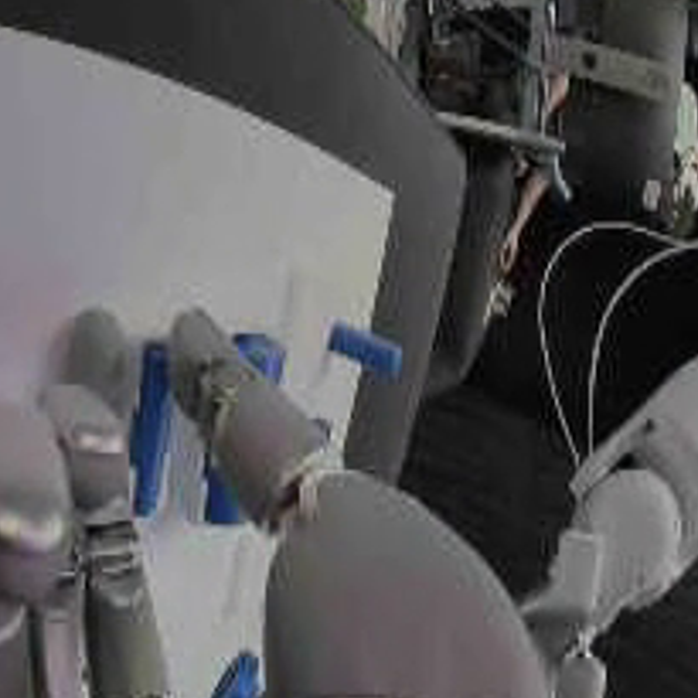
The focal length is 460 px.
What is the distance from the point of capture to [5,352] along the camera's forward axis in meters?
0.09

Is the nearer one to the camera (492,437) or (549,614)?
(549,614)

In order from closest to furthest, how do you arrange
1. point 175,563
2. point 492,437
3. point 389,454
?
point 175,563
point 389,454
point 492,437

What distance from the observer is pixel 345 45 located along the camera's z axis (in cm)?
24.3

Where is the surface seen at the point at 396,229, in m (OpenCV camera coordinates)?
(0.043, -0.081, 0.400)

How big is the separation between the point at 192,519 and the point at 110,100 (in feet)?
0.47

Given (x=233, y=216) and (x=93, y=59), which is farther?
(x=233, y=216)

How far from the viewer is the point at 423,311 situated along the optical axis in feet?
2.00

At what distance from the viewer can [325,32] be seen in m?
0.22

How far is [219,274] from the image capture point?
0.565ft

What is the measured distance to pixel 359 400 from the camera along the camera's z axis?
0.42 metres

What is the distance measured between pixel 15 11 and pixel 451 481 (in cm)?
221.7

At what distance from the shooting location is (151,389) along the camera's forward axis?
0.451 ft

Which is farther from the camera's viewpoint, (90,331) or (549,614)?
(549,614)

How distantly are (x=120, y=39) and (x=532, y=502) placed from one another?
7.958 ft

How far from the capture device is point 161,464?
144mm

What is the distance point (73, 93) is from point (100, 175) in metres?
0.02

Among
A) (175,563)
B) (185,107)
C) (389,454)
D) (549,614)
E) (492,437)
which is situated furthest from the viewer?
(492,437)

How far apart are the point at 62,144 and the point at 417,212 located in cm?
38.8

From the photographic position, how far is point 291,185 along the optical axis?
0.688 feet

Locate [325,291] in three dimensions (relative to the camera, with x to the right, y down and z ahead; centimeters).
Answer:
(-1.3, -2.7, 27.0)

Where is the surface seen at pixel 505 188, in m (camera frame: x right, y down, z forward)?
(0.520, -0.412, 1.486)

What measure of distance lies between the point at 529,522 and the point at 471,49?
155.8cm
